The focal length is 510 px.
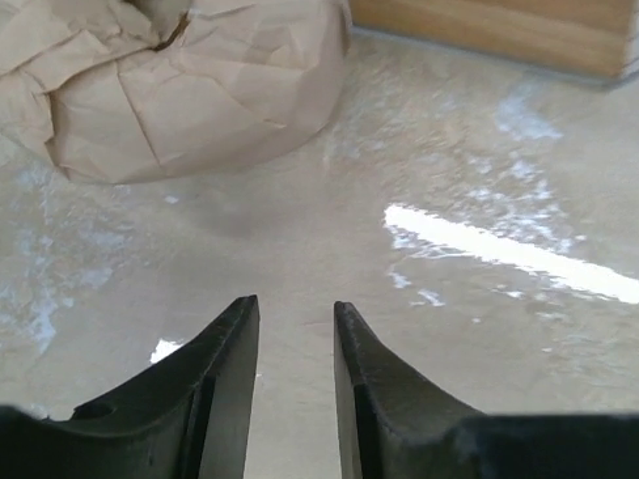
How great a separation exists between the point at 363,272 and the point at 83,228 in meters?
0.137

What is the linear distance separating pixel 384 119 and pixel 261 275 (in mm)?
94

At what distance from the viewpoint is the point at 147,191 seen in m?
0.245

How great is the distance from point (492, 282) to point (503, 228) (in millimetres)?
26

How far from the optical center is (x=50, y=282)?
247mm

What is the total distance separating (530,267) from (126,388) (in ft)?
0.666

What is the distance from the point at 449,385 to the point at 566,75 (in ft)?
0.517

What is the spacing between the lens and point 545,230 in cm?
23.9

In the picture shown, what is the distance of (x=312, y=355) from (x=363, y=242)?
0.192 feet

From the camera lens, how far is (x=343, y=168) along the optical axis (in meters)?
0.242

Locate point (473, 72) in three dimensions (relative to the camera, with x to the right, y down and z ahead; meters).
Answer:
(0.073, -0.079, 0.240)

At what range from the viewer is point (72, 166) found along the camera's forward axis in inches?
5.28

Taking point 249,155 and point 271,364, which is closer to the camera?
point 249,155

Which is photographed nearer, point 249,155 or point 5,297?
point 249,155

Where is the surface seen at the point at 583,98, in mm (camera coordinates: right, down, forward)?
(125, -67, 238)

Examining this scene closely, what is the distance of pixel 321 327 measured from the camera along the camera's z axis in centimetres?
24.3

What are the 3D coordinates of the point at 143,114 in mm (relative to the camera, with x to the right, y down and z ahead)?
(-44, -32, 128)

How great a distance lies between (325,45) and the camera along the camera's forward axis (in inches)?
5.02

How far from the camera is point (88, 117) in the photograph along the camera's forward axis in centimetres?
12.8

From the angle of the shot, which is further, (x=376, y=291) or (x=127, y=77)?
(x=376, y=291)

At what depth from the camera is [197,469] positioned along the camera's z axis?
3.01 inches
